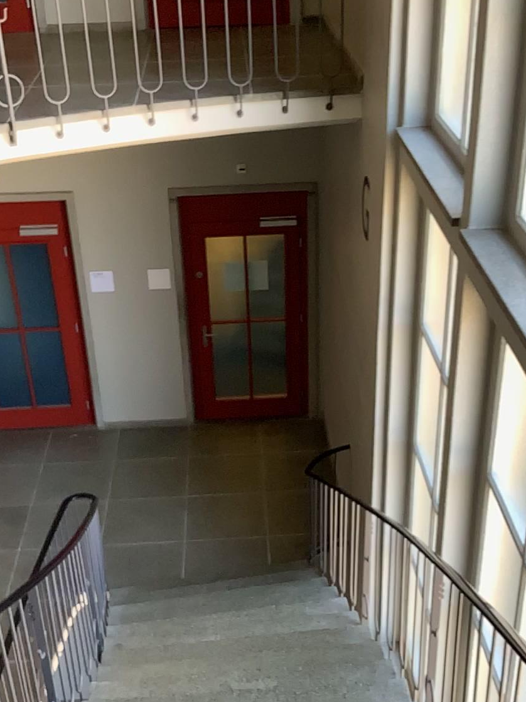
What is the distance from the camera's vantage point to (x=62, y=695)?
455 cm

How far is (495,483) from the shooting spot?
167 inches

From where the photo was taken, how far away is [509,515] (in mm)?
4189

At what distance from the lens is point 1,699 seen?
343cm

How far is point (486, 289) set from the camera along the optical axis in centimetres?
399
